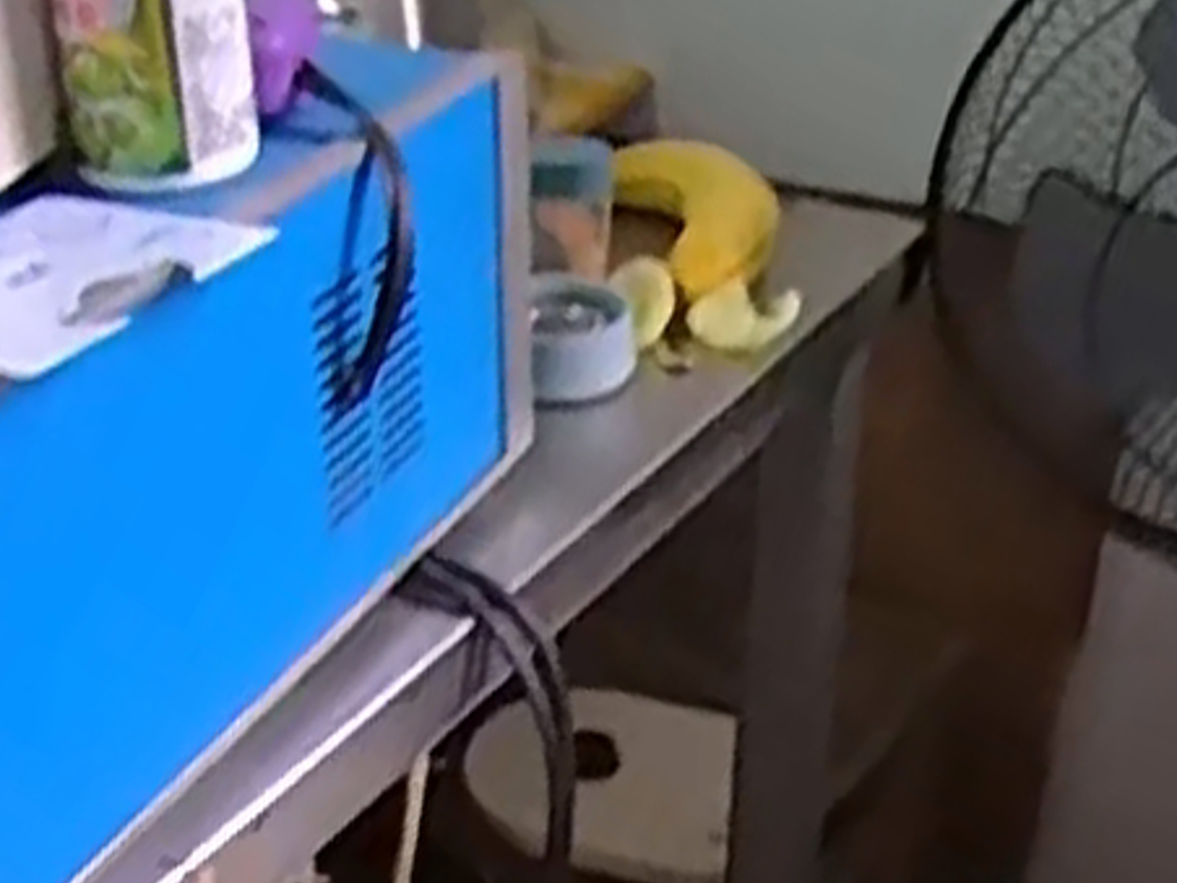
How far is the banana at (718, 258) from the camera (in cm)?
81.0
